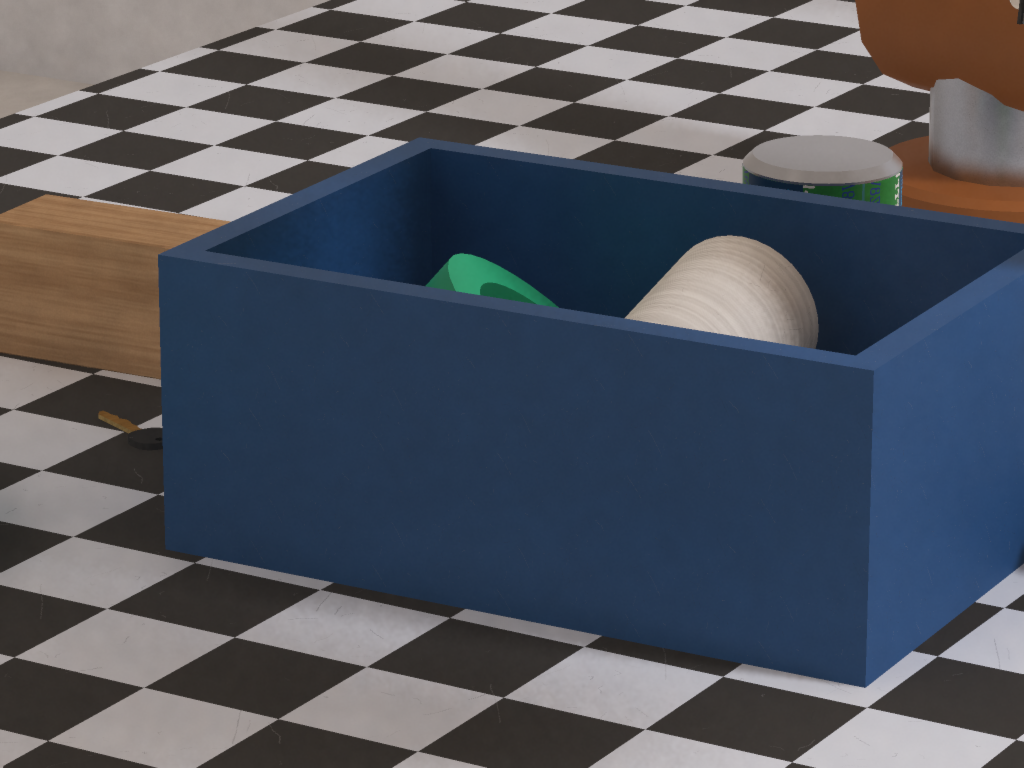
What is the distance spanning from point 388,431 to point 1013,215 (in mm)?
511

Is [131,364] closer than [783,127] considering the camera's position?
Yes

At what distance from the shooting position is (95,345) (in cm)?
196.0

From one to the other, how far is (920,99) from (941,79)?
29.1 centimetres

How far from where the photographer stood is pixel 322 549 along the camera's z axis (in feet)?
5.603

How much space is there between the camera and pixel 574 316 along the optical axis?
163.1 cm

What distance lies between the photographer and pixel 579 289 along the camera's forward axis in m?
1.841

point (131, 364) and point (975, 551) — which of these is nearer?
point (975, 551)

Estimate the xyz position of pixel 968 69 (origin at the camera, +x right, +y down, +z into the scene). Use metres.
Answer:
(0.215, -0.148, 2.100)

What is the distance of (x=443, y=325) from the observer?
1.653 meters

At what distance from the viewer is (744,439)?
160.3 cm

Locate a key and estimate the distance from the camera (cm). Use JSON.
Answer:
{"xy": [135, 432], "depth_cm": 187.1}

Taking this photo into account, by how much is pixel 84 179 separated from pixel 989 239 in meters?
0.659

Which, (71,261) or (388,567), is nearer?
(388,567)

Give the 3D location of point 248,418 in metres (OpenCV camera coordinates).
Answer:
(-0.101, 0.013, 1.708)

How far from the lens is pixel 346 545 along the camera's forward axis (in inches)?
67.00

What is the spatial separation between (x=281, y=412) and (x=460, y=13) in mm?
941

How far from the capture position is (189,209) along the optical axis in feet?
7.249
